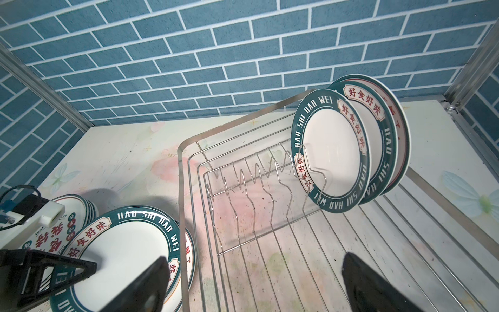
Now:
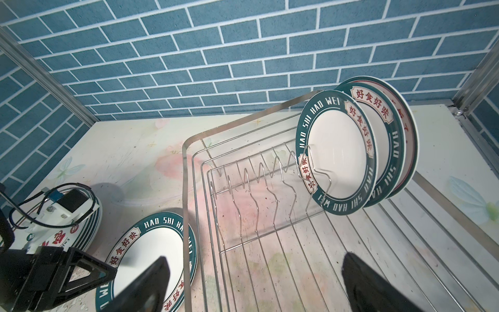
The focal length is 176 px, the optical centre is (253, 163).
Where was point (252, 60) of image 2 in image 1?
[246, 61]
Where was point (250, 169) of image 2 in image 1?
[246, 170]
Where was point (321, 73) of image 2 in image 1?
[315, 72]
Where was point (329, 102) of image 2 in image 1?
[322, 101]
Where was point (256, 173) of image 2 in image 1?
[252, 174]
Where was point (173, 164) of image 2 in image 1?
[169, 167]
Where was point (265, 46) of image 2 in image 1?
[258, 47]
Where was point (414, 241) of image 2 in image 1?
[410, 236]
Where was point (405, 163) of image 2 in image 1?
[397, 159]
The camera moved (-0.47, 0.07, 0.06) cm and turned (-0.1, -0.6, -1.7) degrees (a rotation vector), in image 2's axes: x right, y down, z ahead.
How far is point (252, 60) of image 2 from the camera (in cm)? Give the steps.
Same point in image 1: (246, 61)
Lens distortion: small, but non-square pixels can throw off triangulation
Depth by eye: about 44.9 cm
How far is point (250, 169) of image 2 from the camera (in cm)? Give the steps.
Same point in image 1: (246, 170)
Lens distortion: small
Corrected for the turn = (246, 170) rotated by (0.1, 0.6, 1.7) degrees = (248, 170)
Disparity in x = 248 - 250 = -2 px, too small to triangulate
Depth by eye: about 41.8 cm
